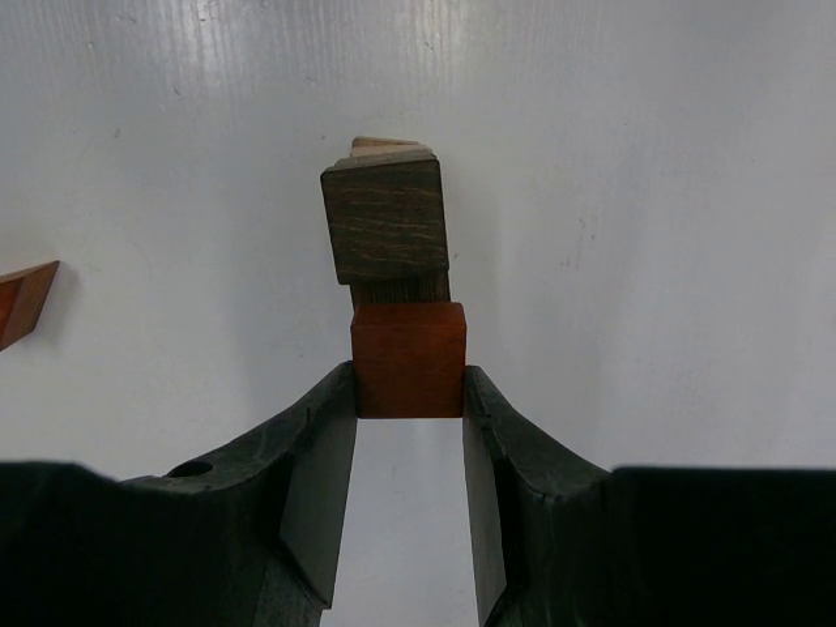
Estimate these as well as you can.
Operator: What's the range from the camera to the reddish-brown block (millimetres)? Leave out the unit.
Robot: 136
Operator: width of the reddish-brown block (millimetres)? Leave out the unit.
Robot: 29
Operator: Measure the straight-line distance from the reddish-brown triangular wedge seen at (x=20, y=301) to the reddish-brown block seen at (x=408, y=359). Measure in millimetres. Leave out the unit.
Robot: 197
Operator: Estimate the camera's range to the reddish-brown triangular wedge. Measure in millimetres. Leave out the unit.
Robot: 225
